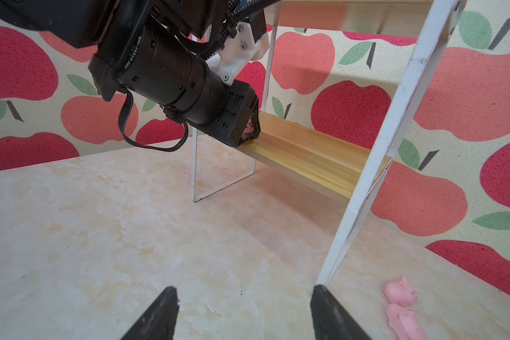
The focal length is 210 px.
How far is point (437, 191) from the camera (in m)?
0.415
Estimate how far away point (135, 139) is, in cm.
68.2
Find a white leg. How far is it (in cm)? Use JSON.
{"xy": [397, 105], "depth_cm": 18.4}
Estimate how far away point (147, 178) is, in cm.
49.8
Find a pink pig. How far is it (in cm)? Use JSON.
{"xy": [399, 291], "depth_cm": 30.7}
